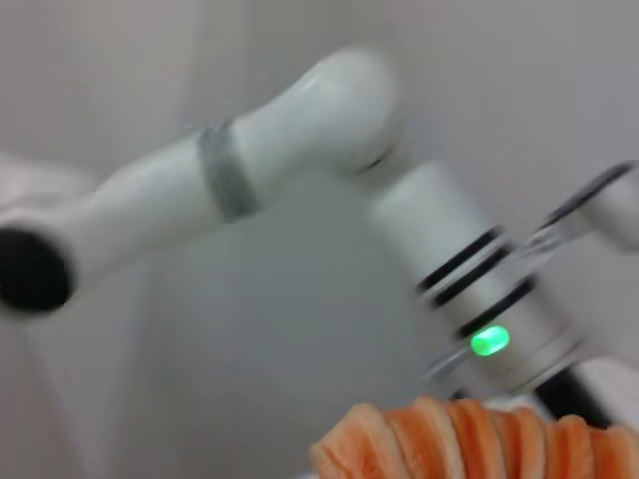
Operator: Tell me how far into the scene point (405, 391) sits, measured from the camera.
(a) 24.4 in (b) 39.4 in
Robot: (b) 39.4 in
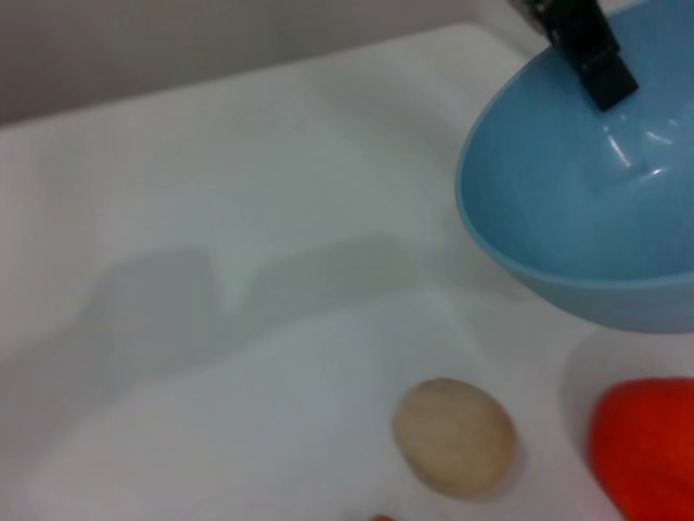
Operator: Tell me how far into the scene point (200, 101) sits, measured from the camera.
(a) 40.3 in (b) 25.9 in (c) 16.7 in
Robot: (b) 25.9 in
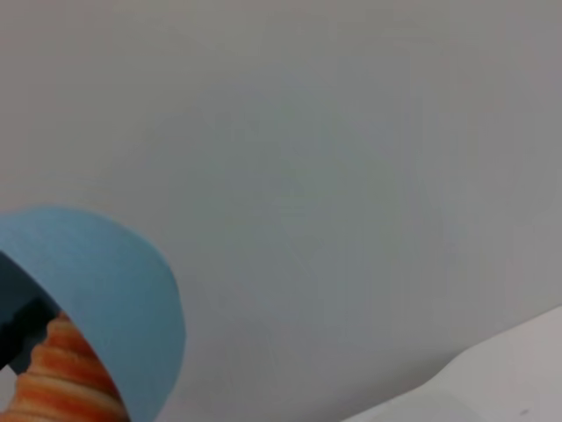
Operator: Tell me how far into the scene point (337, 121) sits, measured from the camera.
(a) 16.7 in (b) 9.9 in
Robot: (a) 16.7 in
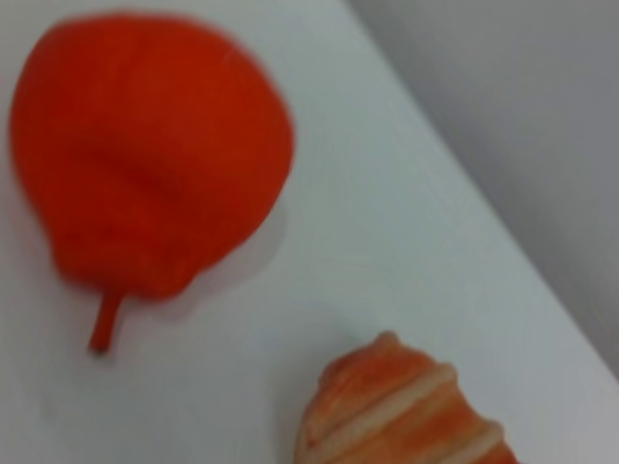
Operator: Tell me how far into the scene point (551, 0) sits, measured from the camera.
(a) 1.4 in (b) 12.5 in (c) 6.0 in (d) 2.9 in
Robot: (b) 12.5 in
